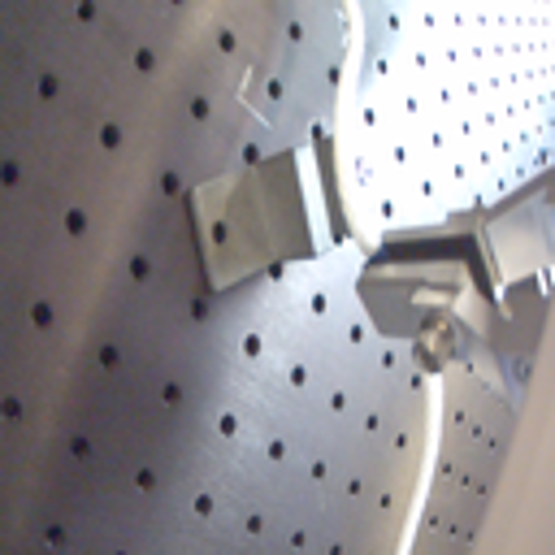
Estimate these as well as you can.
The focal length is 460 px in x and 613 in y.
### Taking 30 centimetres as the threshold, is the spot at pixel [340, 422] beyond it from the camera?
no

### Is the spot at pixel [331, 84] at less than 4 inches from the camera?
no

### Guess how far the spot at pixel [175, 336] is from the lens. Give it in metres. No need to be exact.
It's roughly 0.16 metres from the lens.

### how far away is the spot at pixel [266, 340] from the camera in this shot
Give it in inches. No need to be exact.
The camera is 7 inches from the spot at pixel [266, 340].

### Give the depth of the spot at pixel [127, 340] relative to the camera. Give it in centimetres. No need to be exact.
Maybe 15 centimetres.

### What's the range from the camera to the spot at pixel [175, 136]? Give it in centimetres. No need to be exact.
Roughly 15 centimetres.

